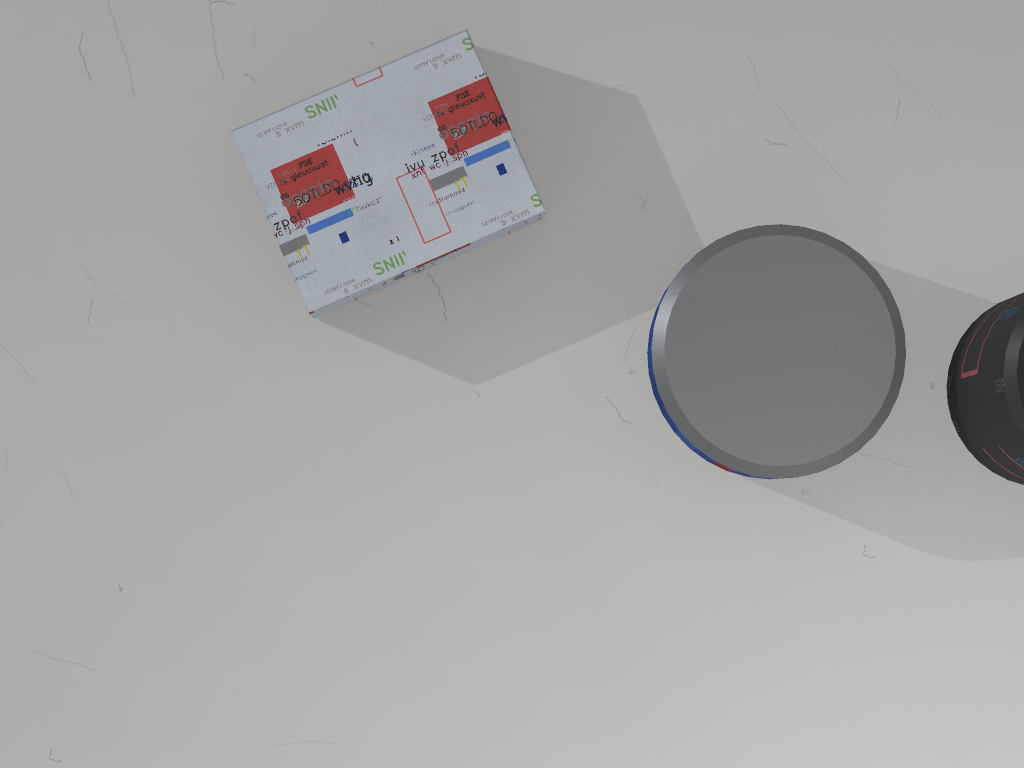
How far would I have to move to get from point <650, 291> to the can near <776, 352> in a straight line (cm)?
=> Somewhere around 5.8cm.
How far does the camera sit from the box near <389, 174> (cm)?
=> I'd say 87.4cm.
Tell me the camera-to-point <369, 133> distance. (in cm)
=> Maybe 87.5cm.
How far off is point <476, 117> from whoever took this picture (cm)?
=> Around 87.5cm.
